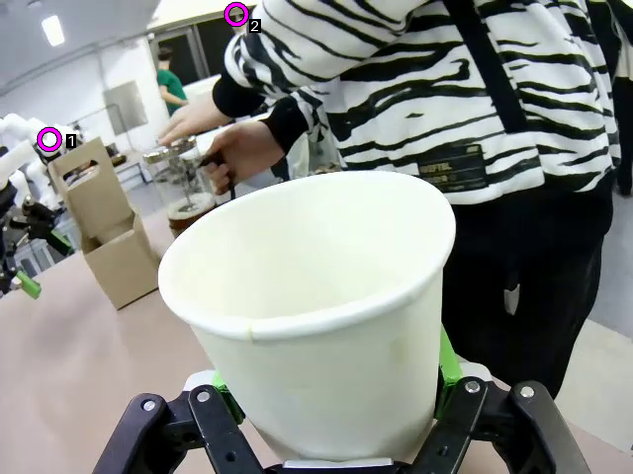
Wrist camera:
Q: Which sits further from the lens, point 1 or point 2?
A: point 2
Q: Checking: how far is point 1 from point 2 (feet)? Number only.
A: 17.8
